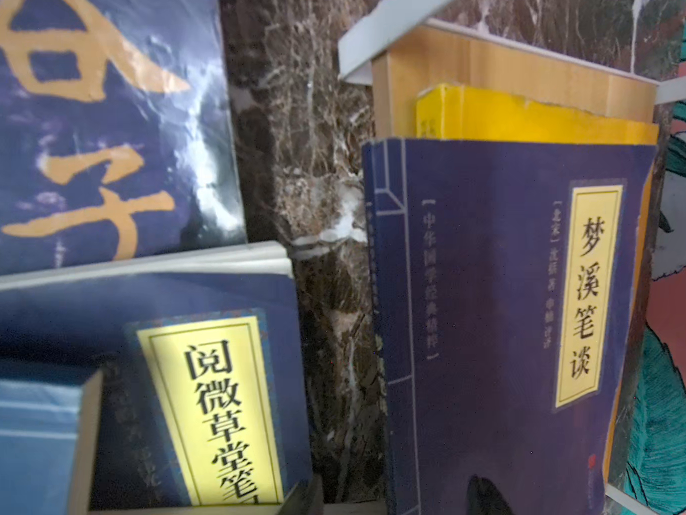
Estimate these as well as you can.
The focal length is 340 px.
Would rotating the camera to the left push the yellow book at <529, 117> further from the centre of view?
(A) no
(B) yes
Answer: (B)
If this picture were rotated 90 degrees counterclockwise, which of the yellow label at <589, 299> or the yellow book at <529, 117> would be further left?
(A) the yellow book
(B) the yellow label
Answer: (A)
After a top-bottom mirror of this image, would the yellow label at <589, 299> sit in the left or right half?
(A) right
(B) left
Answer: (A)
